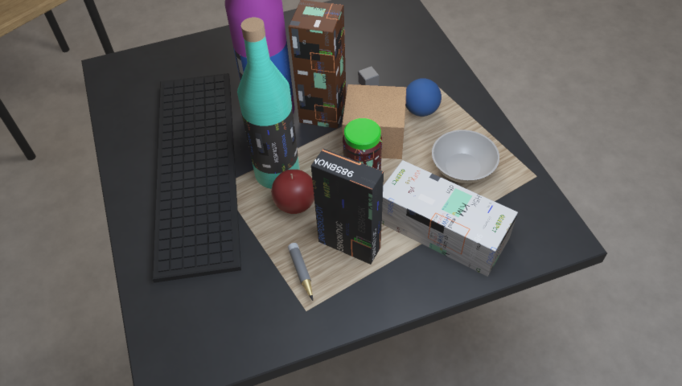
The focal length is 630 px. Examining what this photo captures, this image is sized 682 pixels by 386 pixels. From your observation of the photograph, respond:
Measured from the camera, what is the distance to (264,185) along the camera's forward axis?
1034 mm

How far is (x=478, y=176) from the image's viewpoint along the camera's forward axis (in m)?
1.030

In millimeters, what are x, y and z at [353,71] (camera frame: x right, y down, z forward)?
(24, -233, 1206)

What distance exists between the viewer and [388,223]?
3.198ft

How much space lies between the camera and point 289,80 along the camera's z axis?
3.546ft

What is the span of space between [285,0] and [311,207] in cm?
171.6

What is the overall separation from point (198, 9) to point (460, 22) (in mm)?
1034

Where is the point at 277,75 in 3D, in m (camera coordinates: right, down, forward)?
(-0.090, -0.165, 0.882)

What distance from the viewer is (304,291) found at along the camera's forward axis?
0.916 metres

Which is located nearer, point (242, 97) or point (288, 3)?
point (242, 97)

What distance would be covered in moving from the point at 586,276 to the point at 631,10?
125.0cm

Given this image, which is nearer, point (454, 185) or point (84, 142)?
point (454, 185)

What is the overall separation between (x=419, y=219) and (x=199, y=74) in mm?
559

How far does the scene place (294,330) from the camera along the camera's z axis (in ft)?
2.884

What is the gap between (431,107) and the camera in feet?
3.565

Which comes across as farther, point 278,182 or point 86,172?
point 86,172

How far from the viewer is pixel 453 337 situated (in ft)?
5.294
